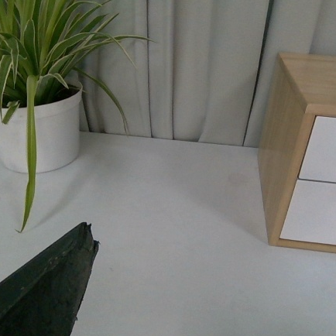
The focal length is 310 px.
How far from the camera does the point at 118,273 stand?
395mm

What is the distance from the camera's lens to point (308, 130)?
32.8cm

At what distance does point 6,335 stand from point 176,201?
1.510ft

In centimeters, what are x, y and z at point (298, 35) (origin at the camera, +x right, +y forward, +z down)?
(22.6, 52.4, -23.0)

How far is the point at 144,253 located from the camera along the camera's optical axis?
1.385ft

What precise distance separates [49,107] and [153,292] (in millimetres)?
328

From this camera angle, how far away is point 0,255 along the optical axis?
418 millimetres

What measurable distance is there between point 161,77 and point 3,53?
0.940 feet

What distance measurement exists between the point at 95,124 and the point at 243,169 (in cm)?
35.1

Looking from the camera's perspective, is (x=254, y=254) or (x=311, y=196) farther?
(x=254, y=254)

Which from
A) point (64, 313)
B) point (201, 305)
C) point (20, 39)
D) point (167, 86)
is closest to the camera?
point (64, 313)

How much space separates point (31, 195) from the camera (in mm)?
434

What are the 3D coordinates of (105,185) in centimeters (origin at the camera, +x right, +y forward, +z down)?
(-11.0, 55.6, 3.1)

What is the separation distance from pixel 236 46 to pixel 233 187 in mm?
254

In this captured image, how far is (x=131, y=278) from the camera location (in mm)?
386

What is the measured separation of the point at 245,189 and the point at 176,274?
0.22 meters

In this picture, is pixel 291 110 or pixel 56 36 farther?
pixel 56 36

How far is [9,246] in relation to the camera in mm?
431

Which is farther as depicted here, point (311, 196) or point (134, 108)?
point (134, 108)

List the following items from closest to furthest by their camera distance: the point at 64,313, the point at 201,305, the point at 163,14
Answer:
the point at 64,313 → the point at 201,305 → the point at 163,14

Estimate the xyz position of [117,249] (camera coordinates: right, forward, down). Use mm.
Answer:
(-70, 429, 112)

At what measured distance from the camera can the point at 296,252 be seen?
41.3 centimetres

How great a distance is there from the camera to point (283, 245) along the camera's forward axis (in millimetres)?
420
